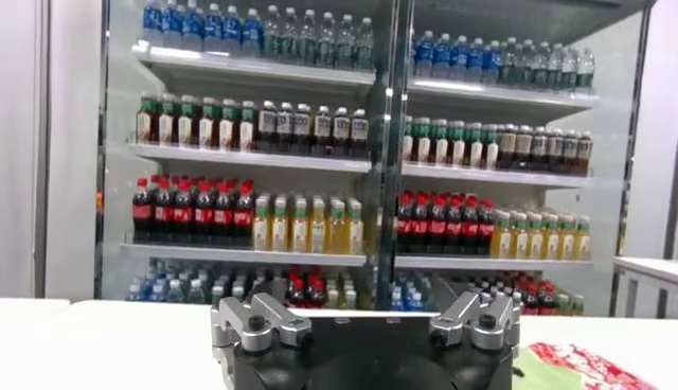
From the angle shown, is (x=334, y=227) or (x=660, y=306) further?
(x=660, y=306)

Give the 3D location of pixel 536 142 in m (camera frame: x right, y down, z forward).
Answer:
(0.822, -0.241, 1.446)

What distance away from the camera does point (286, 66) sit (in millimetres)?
1300

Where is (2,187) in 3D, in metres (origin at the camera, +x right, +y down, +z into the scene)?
(-1.659, -0.067, 1.710)

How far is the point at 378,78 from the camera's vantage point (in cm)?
130.8

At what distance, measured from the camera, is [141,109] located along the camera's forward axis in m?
1.244

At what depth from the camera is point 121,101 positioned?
120.6 cm

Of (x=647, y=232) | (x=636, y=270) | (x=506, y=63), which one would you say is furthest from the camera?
(x=647, y=232)

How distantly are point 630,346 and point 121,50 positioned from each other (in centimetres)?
156.6

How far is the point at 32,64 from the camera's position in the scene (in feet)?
5.530

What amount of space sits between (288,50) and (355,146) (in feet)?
1.474

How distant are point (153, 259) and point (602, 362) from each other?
1.552 metres

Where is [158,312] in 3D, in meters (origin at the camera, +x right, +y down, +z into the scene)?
(-0.285, 0.175, 0.547)

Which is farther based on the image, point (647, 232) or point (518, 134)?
point (647, 232)

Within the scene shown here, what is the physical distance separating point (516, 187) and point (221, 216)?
55.78 inches

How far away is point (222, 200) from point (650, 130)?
8.252 ft

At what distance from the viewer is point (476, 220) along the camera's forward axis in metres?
1.408

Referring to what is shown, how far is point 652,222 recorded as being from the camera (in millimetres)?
2155

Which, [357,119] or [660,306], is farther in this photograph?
[660,306]

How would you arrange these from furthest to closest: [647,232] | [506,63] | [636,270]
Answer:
[647,232] > [506,63] > [636,270]

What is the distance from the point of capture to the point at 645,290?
2186mm

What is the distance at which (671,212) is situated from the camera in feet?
7.070

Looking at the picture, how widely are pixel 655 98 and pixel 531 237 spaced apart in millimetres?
1528
